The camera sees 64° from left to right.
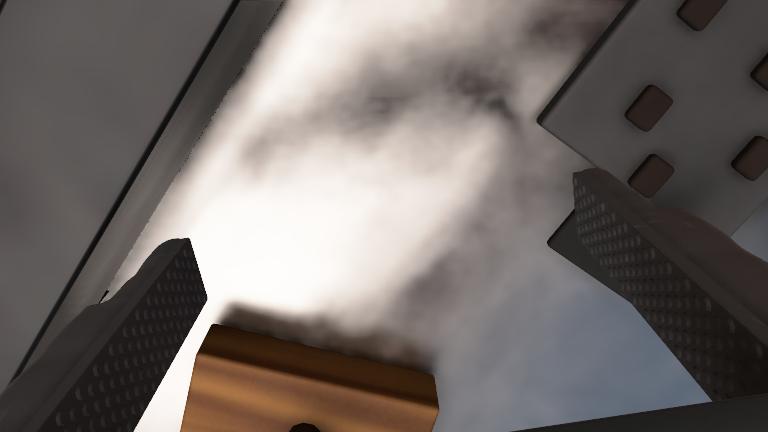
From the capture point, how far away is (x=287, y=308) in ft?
0.941

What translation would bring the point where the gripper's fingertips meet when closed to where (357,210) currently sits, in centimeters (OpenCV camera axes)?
(-1.2, -1.0, 6.3)

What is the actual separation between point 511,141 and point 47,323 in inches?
7.29

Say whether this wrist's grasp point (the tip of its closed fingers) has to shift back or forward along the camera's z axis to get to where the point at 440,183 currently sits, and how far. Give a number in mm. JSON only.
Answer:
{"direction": "forward", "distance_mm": 59}

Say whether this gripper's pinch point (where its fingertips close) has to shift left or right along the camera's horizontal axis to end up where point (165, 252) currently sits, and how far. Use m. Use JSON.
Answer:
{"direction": "left", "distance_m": 0.069}

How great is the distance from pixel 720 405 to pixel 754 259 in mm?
65

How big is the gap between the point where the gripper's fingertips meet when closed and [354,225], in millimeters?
66

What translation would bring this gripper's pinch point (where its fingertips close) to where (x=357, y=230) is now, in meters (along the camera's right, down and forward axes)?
(-0.012, -0.001, 0.066)

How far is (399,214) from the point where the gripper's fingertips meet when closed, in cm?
6.4

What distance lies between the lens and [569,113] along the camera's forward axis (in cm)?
24.7

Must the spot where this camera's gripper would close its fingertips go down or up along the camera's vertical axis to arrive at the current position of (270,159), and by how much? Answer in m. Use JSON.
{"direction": "up", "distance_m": 0.031}

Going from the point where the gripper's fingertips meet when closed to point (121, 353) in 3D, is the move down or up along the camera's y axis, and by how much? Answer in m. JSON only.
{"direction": "down", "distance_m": 0.026}

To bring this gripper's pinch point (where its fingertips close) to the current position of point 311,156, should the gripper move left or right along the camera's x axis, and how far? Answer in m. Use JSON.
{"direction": "left", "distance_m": 0.031}

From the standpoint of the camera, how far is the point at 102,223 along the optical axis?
0.176 m

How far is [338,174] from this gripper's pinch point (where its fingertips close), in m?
0.066

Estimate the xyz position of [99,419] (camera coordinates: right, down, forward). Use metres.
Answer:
(-0.063, 0.045, 0.135)

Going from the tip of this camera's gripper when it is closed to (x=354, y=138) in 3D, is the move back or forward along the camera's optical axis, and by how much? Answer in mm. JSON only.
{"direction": "forward", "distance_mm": 52}

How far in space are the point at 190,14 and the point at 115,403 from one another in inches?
3.83

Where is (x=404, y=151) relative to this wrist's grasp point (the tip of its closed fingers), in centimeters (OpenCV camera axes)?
(0.9, -3.5, 5.4)

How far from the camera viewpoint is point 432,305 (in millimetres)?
287
